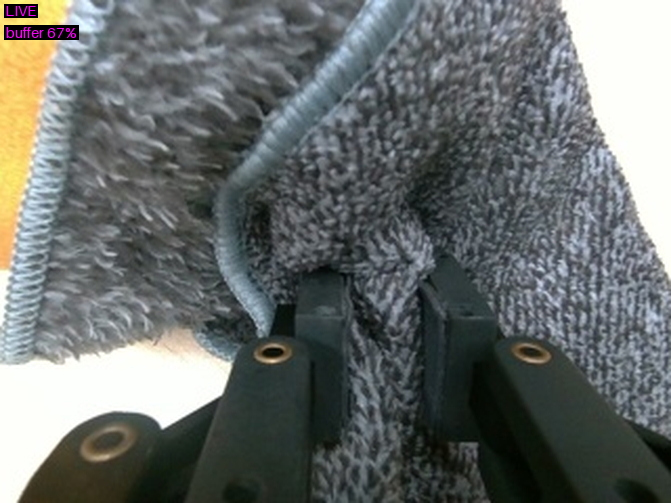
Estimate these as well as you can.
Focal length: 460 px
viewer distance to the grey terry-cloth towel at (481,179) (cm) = 9.1
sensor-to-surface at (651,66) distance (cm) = 14.3
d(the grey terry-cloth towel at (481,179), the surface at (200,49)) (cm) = 5.7
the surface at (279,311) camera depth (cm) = 8.8
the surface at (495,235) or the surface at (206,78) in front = surface at (206,78)
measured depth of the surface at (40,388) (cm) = 12.1
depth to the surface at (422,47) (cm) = 7.9
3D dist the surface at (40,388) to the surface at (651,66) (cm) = 20.4
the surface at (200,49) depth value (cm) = 6.3
